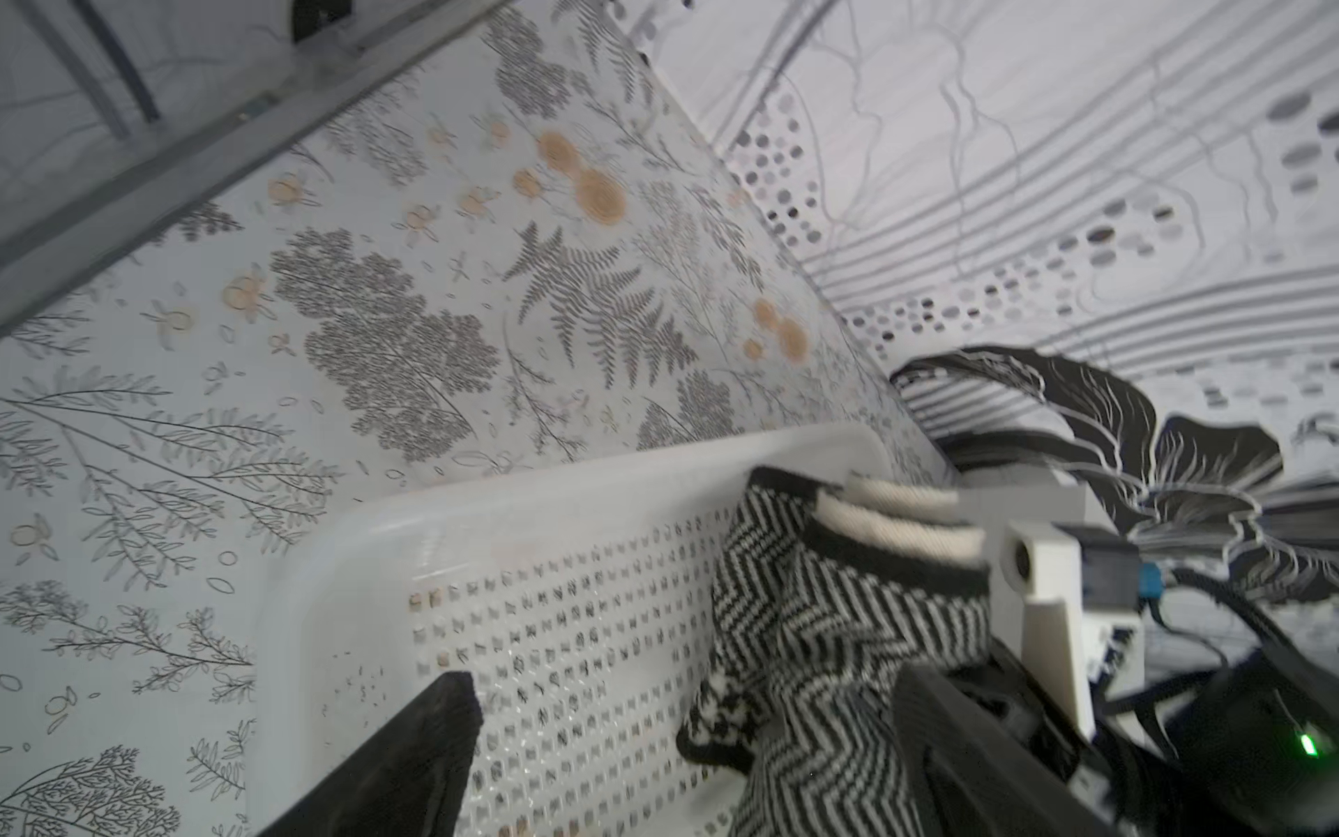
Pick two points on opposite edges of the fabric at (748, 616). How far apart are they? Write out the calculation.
Actual size ~ 17.7 cm
Edge pixels: (715, 764), (782, 470)
Size in the image = sqrt((782 - 715)**2 + (764 - 470)**2) = 302 px
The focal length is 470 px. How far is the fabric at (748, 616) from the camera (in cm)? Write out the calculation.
Depth = focal length * actual size / size in the image = 470 * 17.7 / 302 = 27.5 cm
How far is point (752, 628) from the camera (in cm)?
27.9
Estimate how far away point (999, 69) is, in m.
0.32
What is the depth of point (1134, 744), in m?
0.23
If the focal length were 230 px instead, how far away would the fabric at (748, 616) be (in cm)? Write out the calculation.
Depth = focal length * actual size / size in the image = 230 * 17.7 / 302 = 13.5 cm
